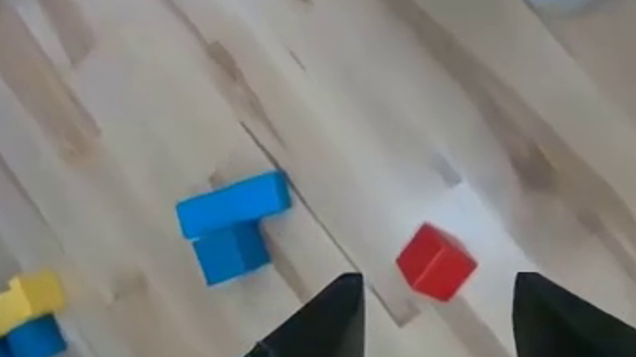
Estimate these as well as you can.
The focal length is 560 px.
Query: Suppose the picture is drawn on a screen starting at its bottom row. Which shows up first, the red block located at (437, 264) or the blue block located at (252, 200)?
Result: The red block.
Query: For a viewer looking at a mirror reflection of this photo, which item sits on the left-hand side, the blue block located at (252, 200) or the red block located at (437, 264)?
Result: The red block.
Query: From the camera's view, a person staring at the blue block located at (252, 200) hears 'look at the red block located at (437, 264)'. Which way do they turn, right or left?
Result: Right.
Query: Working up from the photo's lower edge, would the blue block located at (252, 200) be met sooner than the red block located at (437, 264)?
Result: No.
